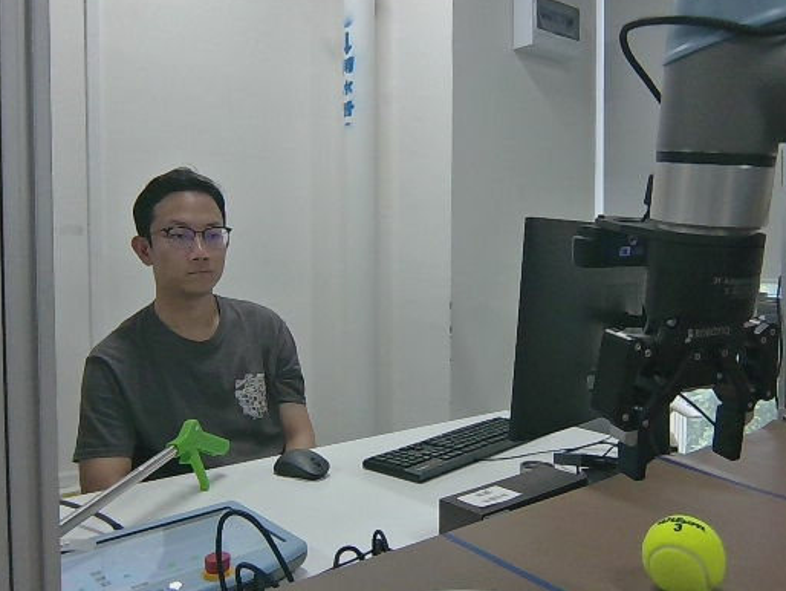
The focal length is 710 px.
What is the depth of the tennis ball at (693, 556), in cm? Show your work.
True size ≈ 6.8 cm
Edges: (643, 556), (725, 556)
Size in the image = 725 - 643 = 82 px
Depth = focal length · true size / size in the image = 710 · 6.8 / 82 = 58.9 cm
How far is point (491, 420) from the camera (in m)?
1.581
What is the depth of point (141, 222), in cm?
144.3
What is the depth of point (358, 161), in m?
2.538
